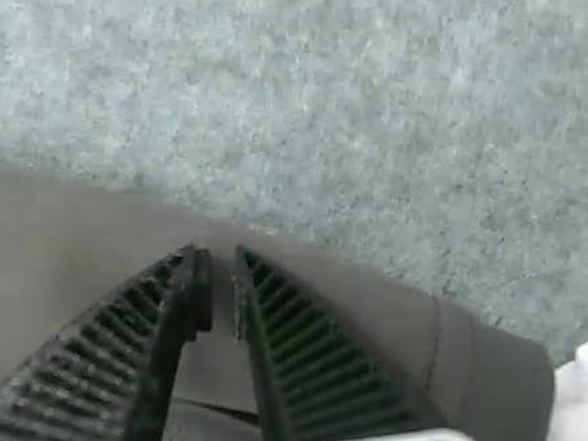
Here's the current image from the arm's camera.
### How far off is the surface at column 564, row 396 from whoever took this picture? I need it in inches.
Close to 6.1 inches.

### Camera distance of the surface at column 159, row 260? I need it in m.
Roughly 0.121 metres from the viewpoint.

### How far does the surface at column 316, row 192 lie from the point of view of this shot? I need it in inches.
It's 5.7 inches away.

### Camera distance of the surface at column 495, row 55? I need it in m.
The depth is 0.144 metres.

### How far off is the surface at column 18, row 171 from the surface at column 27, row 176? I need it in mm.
approx 2 millimetres

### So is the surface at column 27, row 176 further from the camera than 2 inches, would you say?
yes

